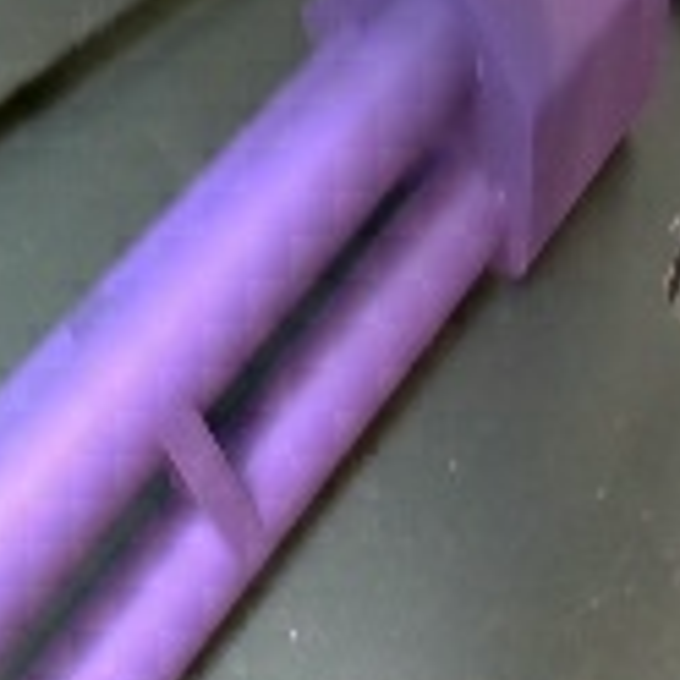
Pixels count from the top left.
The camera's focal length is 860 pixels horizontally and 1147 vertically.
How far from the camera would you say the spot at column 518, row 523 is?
139 mm
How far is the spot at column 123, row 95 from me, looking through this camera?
185 mm
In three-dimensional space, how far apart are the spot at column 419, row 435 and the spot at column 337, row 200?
41 mm
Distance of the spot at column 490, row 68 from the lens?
124 mm
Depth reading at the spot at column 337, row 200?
119 mm
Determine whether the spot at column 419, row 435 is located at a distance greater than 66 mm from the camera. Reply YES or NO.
YES
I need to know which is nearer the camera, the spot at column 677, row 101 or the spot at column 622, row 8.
The spot at column 622, row 8
